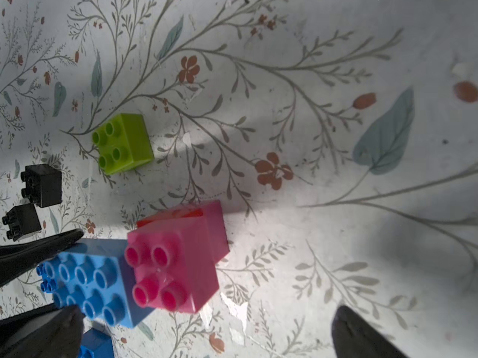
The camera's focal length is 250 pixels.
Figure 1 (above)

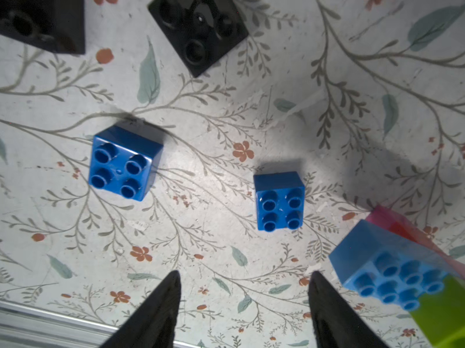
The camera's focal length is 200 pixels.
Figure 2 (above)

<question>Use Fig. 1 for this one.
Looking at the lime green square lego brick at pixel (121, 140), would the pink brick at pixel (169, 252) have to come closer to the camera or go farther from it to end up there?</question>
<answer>Farther.</answer>
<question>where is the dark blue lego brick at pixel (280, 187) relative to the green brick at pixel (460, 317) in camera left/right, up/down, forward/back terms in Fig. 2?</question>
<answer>Left by 3.3 inches, up by 2.3 inches, forward by 1.1 inches.</answer>
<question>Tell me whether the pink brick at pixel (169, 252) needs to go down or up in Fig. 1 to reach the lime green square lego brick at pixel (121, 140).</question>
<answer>Up.</answer>
